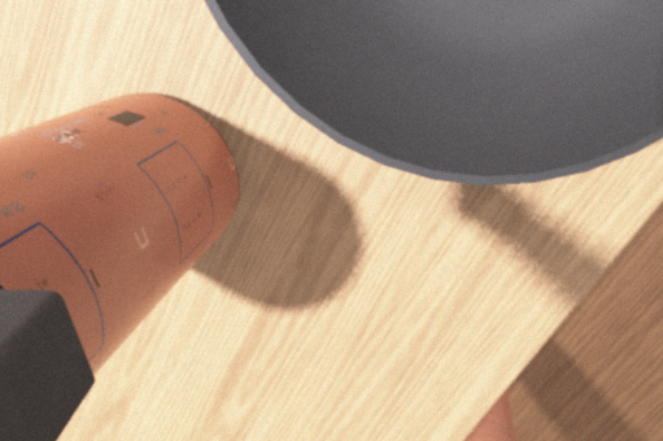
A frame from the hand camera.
Query: how much up/down does the arm need to go, in the gripper's own frame, to face pixel <74, 429> straight on
A. 183 millimetres up
B. 183 millimetres down
Result: B
Query: What is pixel <260, 62>'s position relative to the fingertips, in the tool frame?
A. 45 millimetres to the right / 11 millimetres up / 103 millimetres forward
B. 45 millimetres to the left / 11 millimetres up / 103 millimetres forward
Result: B
Query: Checking alignment with the can: does the arm go left or right?
A. right
B. left
Result: B
